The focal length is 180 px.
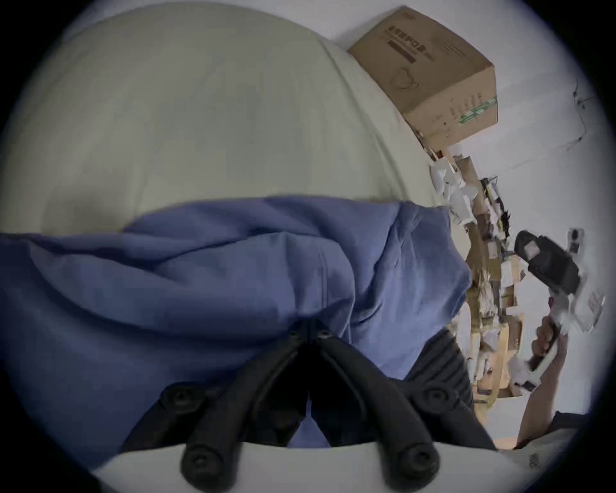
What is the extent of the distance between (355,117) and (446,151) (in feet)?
3.905

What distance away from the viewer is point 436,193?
1.396 ft

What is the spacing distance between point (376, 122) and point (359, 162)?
17.1 centimetres

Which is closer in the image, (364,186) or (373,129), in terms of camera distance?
(364,186)

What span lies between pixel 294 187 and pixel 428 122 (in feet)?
2.768

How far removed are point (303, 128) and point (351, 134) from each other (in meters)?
0.078

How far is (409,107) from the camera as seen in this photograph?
493 mm

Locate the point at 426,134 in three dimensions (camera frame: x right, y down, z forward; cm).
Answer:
(55.8, -53.5, 63.5)

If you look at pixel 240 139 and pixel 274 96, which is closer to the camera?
pixel 240 139

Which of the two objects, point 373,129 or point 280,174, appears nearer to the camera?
point 280,174

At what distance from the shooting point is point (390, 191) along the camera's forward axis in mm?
204

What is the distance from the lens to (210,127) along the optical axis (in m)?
0.090

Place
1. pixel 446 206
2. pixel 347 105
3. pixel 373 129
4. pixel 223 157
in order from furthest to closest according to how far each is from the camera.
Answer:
pixel 446 206
pixel 373 129
pixel 347 105
pixel 223 157

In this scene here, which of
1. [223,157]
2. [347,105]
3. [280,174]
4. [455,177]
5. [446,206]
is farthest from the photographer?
[455,177]

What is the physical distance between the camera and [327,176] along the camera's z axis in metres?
0.141

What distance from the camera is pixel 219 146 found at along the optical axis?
92 millimetres

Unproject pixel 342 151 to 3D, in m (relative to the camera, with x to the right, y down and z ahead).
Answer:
(0.034, -0.095, 0.163)

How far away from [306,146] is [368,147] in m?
0.114

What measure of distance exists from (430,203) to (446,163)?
0.478 meters

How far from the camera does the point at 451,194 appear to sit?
559 millimetres

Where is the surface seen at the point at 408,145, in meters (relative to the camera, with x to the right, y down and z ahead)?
(0.254, -0.258, 0.370)

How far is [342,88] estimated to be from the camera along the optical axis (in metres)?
0.233

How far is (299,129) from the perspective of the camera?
5.34 inches
